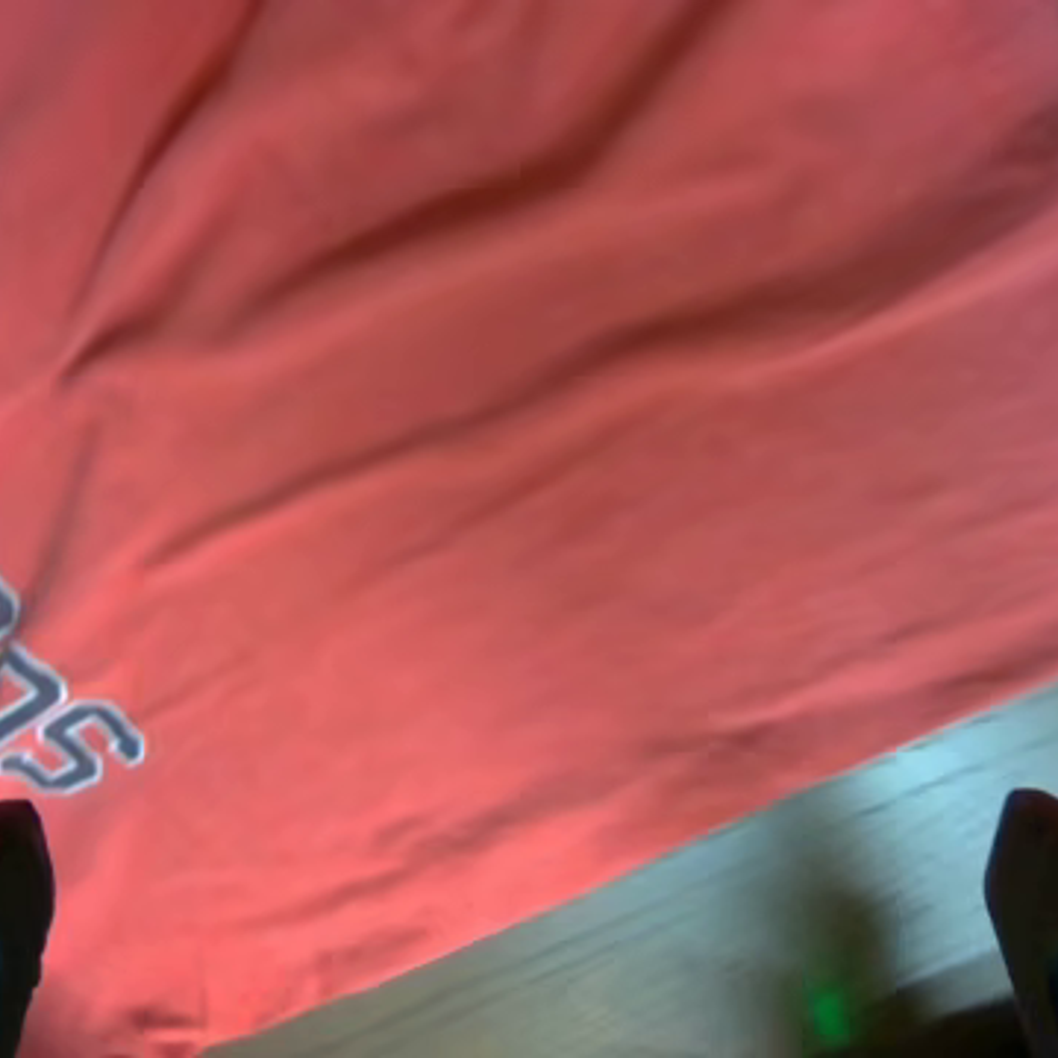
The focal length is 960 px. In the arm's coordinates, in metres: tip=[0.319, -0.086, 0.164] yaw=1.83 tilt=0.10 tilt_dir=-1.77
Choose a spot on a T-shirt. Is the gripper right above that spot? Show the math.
T-shirt: at (360, 439)
Going straight down, the gripper lands at: (574, 411)
Gap right in the picture: about -0.060 m
Gap up in the picture: about -0.011 m
Picture right, in the arm's axes = (cos(yaw), sin(yaw)) = (cos(1.83), sin(1.83)) = (-0.256, 0.967)
Picture up, in the arm's axes = (-sin(yaw), cos(yaw)) = (-0.967, -0.256)
Move = gap right * picture right + gap up * picture up = -0.060 * (-0.256, 0.967) + (-0.011) * (-0.967, -0.256) = (0.026, -0.055) m
New position = tip + move = (0.319, -0.086) + (0.026, -0.055) = (0.345, -0.141) m
Distance to move = sqrt(0.026^2 + (-0.055)^2) = 0.061 m
Lined up (within 0.02 m)? 0.061 >= 0.02, so no
